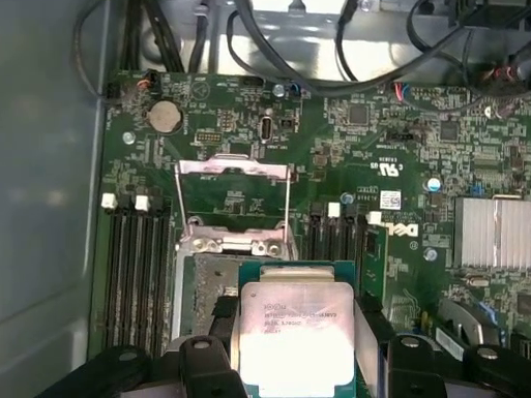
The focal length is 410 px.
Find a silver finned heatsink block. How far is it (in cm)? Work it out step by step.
Location: (495, 230)
Edge pixels: (494, 267), (496, 199)
Size in the image = √((496 - 494)² + (267 - 199)²) = 68 px
Real size ≈ 4.1 cm
Distance from the camera = focal length · real size / size in the image = 410 · 4.1 / 68 = 24.7 cm
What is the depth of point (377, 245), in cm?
23.0
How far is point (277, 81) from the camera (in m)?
0.263
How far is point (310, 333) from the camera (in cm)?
15.1
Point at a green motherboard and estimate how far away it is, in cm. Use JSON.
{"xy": [384, 167], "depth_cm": 26.0}
